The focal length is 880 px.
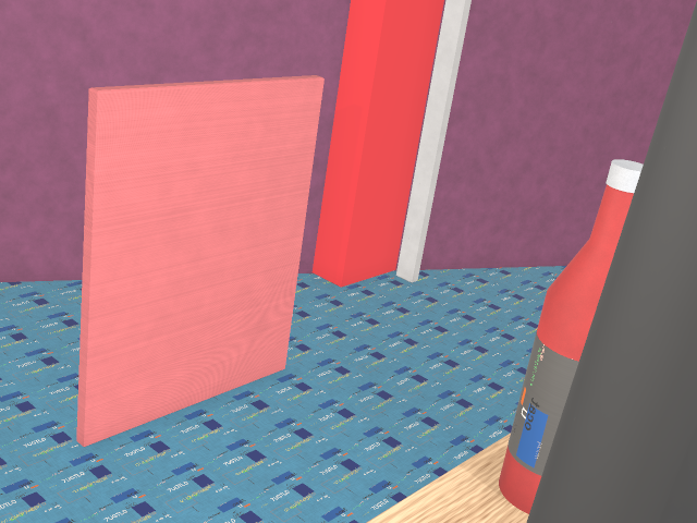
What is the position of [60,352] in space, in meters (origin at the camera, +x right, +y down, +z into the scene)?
(-0.859, 0.271, 2.632)

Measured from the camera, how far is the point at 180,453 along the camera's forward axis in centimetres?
225.9

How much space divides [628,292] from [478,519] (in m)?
0.455

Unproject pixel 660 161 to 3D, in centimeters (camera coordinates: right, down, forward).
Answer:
(11.0, -3.5, 31.1)

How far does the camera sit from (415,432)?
251.5cm

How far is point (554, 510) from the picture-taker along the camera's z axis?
35.7cm

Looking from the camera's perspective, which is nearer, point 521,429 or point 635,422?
point 635,422

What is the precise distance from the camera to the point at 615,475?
333 mm

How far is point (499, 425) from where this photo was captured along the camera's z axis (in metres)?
2.614

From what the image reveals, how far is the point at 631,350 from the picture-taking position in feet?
1.054

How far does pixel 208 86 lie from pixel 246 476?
965 mm

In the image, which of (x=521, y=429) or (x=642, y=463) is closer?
(x=642, y=463)

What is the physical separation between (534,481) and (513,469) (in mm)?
22

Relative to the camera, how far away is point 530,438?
2.392 ft

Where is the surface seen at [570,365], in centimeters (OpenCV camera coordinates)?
(17.4, 8.2, 69.2)

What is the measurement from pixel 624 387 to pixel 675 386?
0.019 meters

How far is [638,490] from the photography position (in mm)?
330

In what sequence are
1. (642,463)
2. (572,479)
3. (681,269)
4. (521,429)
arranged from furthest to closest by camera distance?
(521,429) > (572,479) > (642,463) > (681,269)

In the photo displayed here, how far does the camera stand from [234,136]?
7.293 feet

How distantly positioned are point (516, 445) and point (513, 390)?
6.985 feet

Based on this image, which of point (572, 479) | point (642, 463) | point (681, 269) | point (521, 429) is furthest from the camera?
point (521, 429)

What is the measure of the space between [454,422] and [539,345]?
1930mm
